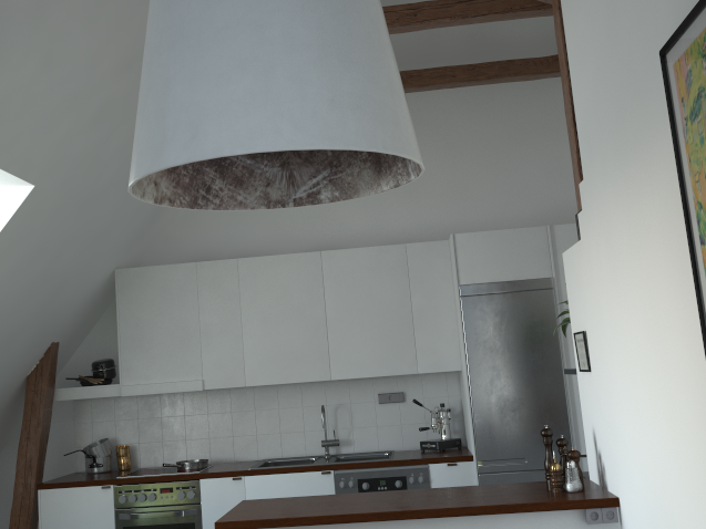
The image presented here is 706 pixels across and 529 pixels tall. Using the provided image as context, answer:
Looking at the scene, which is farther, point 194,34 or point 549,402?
point 549,402

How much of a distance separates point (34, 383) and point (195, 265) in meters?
1.39

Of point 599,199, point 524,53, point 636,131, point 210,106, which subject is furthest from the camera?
point 524,53

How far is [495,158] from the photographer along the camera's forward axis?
7.42 meters

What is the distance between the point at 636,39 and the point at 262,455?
4.95 m

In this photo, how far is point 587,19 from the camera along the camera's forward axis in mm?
3762

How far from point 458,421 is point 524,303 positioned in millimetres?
1185

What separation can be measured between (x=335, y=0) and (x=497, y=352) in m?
4.64

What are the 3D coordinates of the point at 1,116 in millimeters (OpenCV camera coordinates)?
(-1579, -663, 4309)

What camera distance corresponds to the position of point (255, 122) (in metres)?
1.99

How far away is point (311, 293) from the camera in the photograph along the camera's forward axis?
6.93m

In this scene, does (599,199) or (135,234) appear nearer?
(599,199)

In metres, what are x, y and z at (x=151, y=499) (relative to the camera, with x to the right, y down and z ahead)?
(-1.34, 1.55, 6.53)

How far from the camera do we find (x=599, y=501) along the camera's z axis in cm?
414

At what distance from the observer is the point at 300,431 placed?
287 inches

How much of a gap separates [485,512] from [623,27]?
2054 millimetres

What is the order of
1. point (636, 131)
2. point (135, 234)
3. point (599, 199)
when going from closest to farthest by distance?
1. point (636, 131)
2. point (599, 199)
3. point (135, 234)

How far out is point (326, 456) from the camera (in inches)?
281

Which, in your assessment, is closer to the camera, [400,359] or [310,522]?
[310,522]

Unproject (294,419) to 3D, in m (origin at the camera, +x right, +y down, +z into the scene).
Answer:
(-0.44, 1.14, 7.30)

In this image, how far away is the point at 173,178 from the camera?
250 centimetres

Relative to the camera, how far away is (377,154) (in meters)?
2.53

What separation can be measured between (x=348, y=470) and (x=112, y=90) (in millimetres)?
2930
